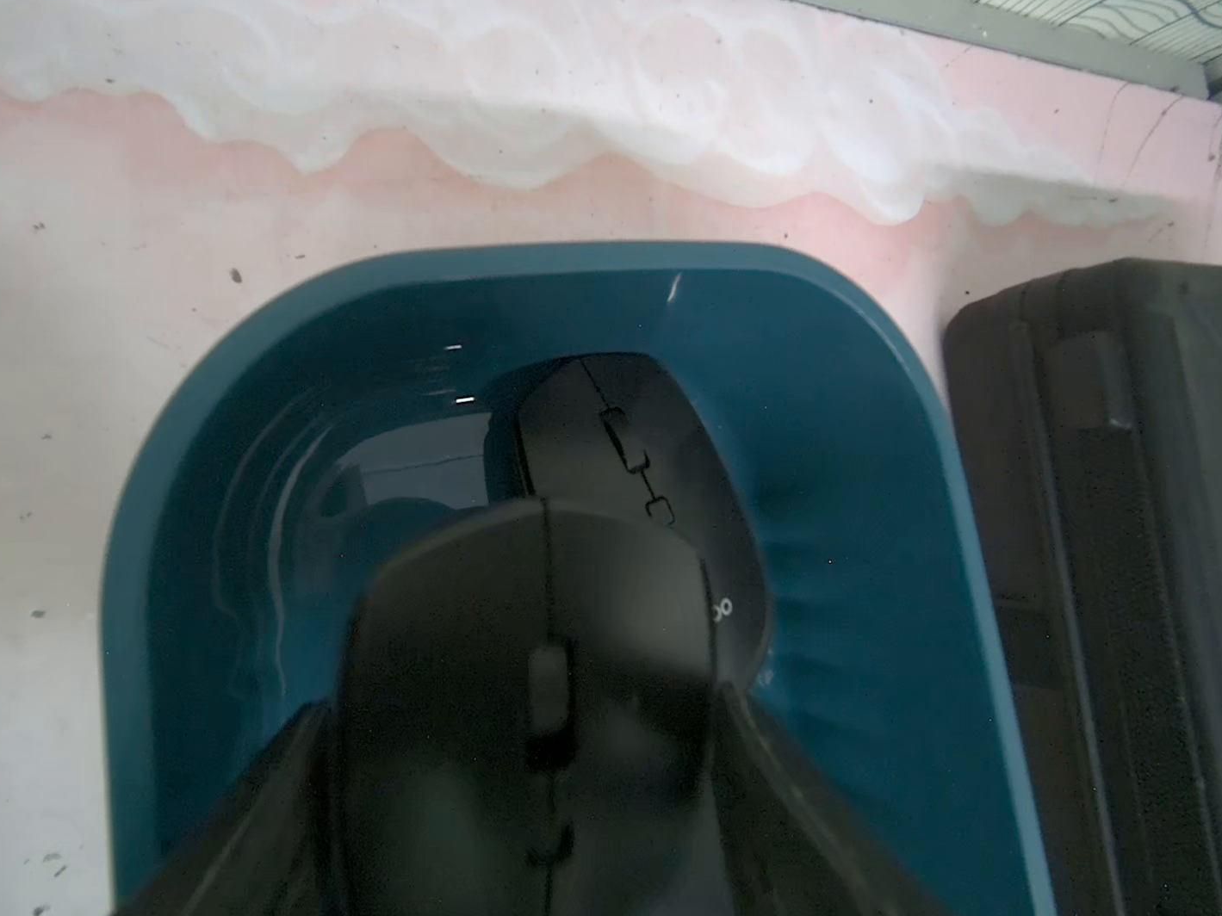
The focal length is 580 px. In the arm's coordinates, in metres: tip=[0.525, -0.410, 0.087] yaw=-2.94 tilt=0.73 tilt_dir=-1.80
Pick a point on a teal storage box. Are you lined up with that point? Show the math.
Teal storage box: pixel (140, 529)
Going straight down, the gripper lands at: (527, 734)
Error right in the picture ≈ -0.056 m
Error up in the picture ≈ 0.032 m
Picture right, in the arm's axes = (cos(yaw), sin(yaw)) = (cos(-2.94), sin(-2.94)) = (-0.980, -0.200)
Picture up, in the arm's axes = (-sin(yaw), cos(yaw)) = (0.200, -0.980)
Move = error right × picture right + error up × picture up = -0.056 × (-0.980, -0.200) + 0.032 × (0.200, -0.980) = (0.061, -0.020) m
Goal = tip + move = (0.525, -0.410) + (0.061, -0.020) = (0.586, -0.430) m
Distance to move = √(0.061² + (-0.020)²) = 0.064 m
Lined up (within 0.02 m)? 0.064 ≥ 0.02, so no
